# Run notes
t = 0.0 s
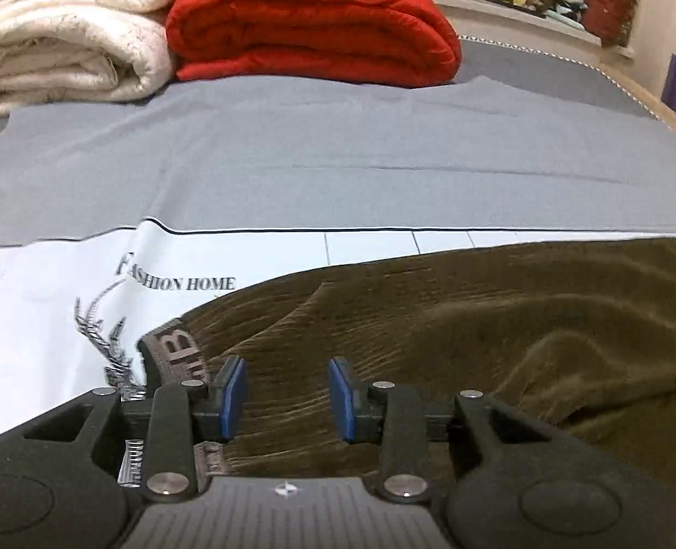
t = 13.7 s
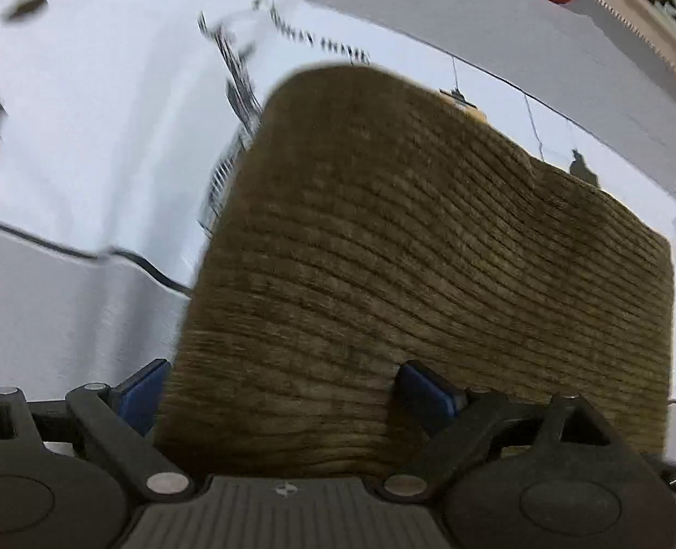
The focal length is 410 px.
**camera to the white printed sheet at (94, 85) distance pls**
It's 22.8 cm away.

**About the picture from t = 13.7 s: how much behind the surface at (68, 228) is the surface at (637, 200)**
22.2 cm.

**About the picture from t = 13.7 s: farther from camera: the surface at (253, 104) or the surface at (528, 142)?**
Looks like the surface at (528, 142).

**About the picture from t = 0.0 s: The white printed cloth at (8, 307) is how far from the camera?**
The white printed cloth at (8, 307) sits about 31.8 cm away.

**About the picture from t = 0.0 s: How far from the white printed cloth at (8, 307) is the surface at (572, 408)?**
Roughly 53.7 cm.

